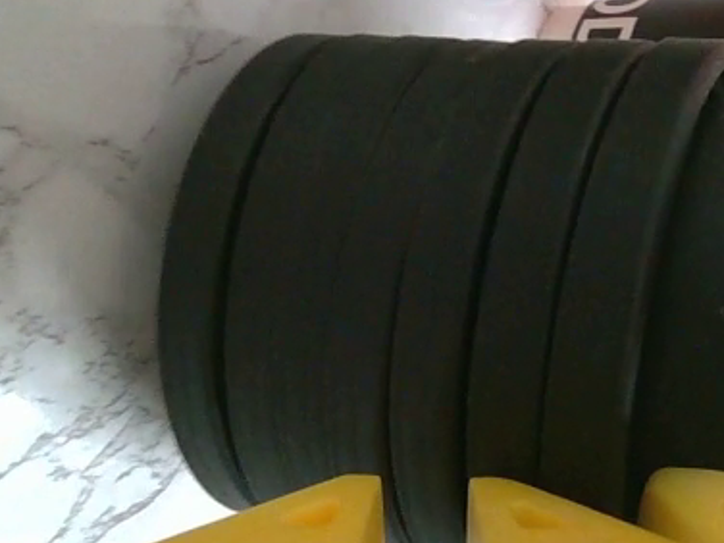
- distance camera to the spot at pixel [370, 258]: 9.9 centimetres
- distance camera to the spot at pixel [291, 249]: 10.6 centimetres
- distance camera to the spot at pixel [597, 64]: 9.5 centimetres
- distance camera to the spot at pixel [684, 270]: 8.2 centimetres
